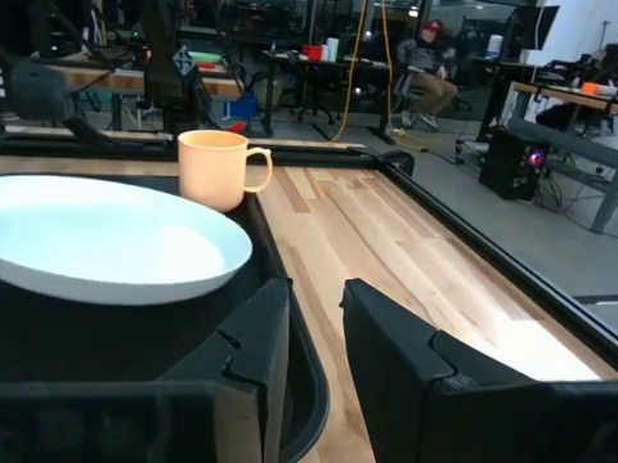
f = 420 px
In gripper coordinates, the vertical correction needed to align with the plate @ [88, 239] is 4 in down.
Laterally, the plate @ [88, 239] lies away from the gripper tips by 8 in to the left.
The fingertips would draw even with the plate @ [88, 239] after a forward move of 11 in.
